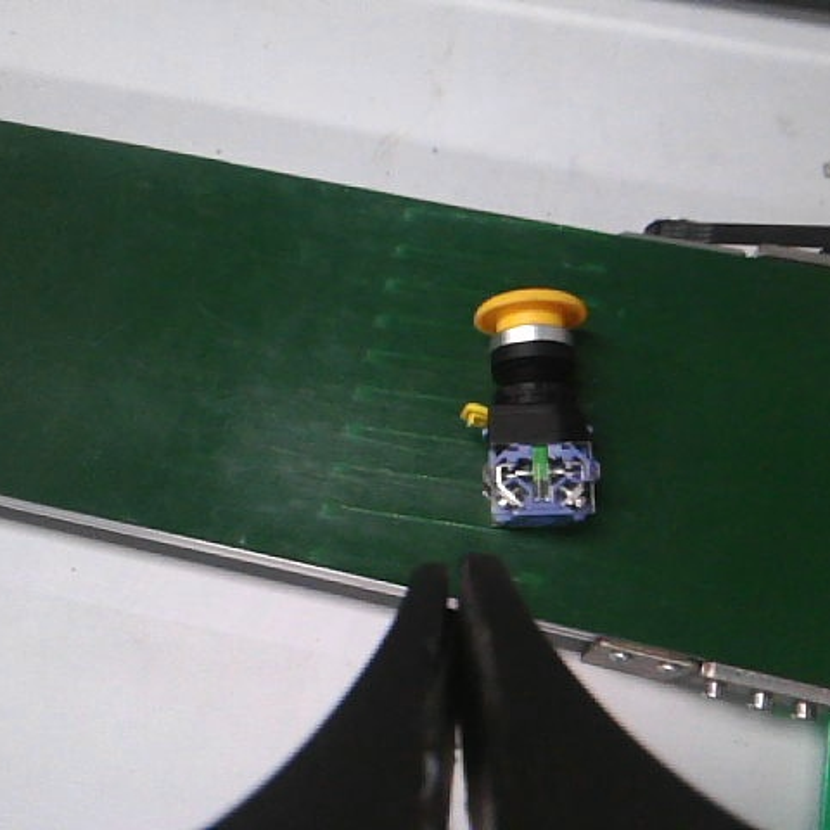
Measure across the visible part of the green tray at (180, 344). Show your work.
Physical size ≈ 14.0 cm
Opposite edges: (393, 580), (463, 209)
Apparent size = √((463 − 393)² + (580 − 209)²) = 378 px
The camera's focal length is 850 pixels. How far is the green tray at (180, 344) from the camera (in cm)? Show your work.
Distance = focal length × physical size ÷ apparent size = 850 × 14.0 ÷ 378 = 31.5 cm
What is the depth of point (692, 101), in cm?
42.1
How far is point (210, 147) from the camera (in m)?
0.425
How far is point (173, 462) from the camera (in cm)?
29.9
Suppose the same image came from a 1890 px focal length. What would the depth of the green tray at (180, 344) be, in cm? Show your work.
Distance = focal length × physical size ÷ apparent size = 1890 × 14.0 ÷ 378 = 70.0 cm
